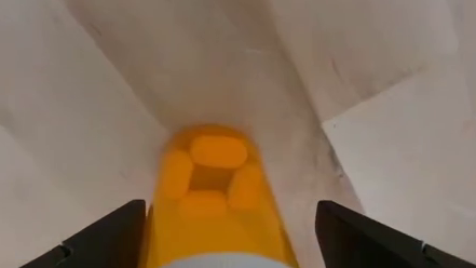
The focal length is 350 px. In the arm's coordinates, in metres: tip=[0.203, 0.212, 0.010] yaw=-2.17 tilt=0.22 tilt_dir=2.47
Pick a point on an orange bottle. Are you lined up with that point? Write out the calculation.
Orange bottle: pixel (211, 211)
Where the gripper would land: (231, 164)
Offset right in the picture: about -0.008 m
Offset up in the picture: about 0.012 m, ignoring height (the point only appears below the landing spot because of the viewpoint)
Picture right, in the arm's axes = (cos(yaw), sin(yaw)) = (cos(-2.17), sin(-2.17)) = (-0.564, -0.826)
Picture up, in the arm's axes = (-sin(yaw), cos(yaw)) = (0.826, -0.564)
Move = offset right * picture right + offset up * picture up = -0.008 * (-0.564, -0.826) + 0.012 * (0.826, -0.564) = (0.014, 0.000) m
New position = tip + move = (0.203, 0.212) + (0.014, 0.000) = (0.217, 0.212) m
Length of the move = sqrt(0.014^2 + 0.000^2) = 0.014 m
Lined up (within 0.02 m)? 0.014 < 0.02, so yes
